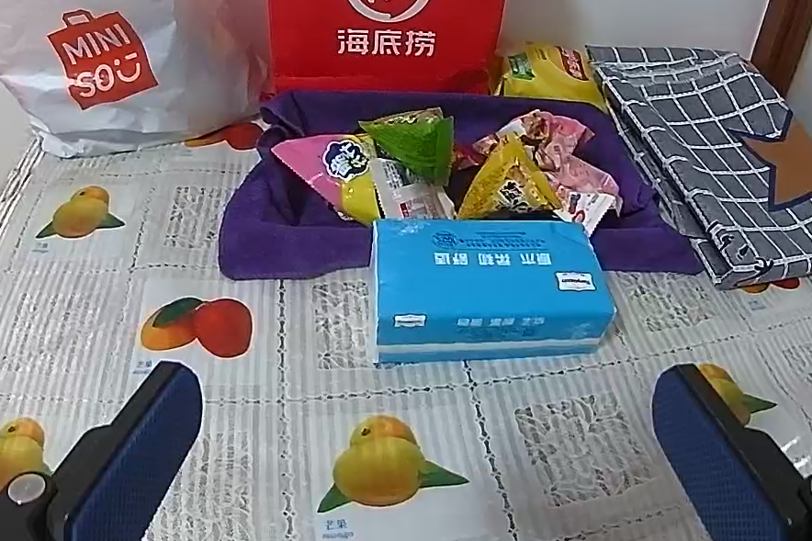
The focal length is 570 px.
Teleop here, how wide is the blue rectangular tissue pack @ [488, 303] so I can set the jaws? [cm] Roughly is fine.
9cm

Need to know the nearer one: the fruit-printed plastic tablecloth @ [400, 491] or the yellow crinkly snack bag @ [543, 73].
The fruit-printed plastic tablecloth

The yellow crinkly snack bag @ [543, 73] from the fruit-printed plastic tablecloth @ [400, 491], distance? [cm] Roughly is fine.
47cm

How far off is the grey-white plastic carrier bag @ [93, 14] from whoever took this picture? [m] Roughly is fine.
0.40m

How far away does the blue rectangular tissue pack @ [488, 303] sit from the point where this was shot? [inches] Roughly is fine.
14in

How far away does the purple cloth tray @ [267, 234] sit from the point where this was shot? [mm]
401mm

